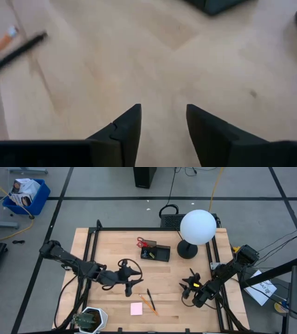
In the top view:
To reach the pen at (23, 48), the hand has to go left.
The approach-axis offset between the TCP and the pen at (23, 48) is 12.0 cm.
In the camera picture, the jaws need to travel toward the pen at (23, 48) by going up.
